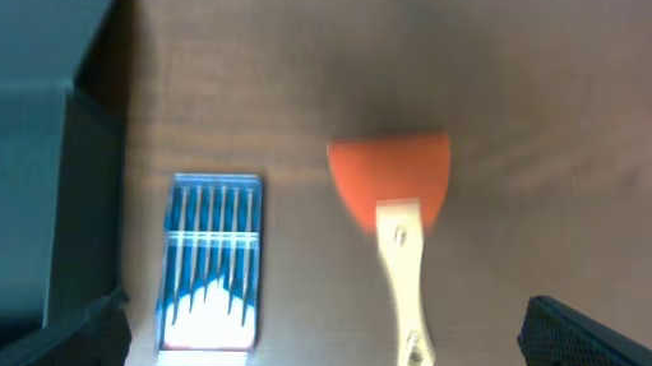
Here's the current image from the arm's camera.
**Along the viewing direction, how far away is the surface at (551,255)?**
roughly 32.8 cm

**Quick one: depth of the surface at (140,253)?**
roughly 31.7 cm

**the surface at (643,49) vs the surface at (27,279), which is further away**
the surface at (643,49)

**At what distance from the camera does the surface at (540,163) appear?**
roughly 34.4 cm

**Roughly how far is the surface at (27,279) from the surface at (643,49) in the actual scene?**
roughly 54.6 cm

